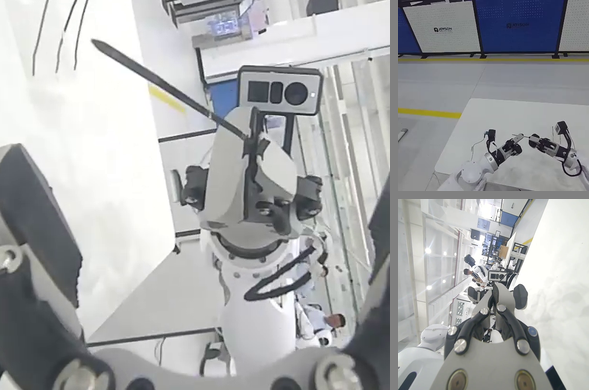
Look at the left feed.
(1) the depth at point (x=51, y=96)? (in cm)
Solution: 35.6 centimetres
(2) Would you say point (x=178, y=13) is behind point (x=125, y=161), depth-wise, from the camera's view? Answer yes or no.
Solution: yes
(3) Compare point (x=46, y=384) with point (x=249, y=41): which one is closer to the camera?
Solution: point (x=46, y=384)
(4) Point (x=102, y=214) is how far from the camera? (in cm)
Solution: 42.4 centimetres
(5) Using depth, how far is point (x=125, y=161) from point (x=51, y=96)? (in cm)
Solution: 18.3 centimetres
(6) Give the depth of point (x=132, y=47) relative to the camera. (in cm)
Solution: 62.1 centimetres
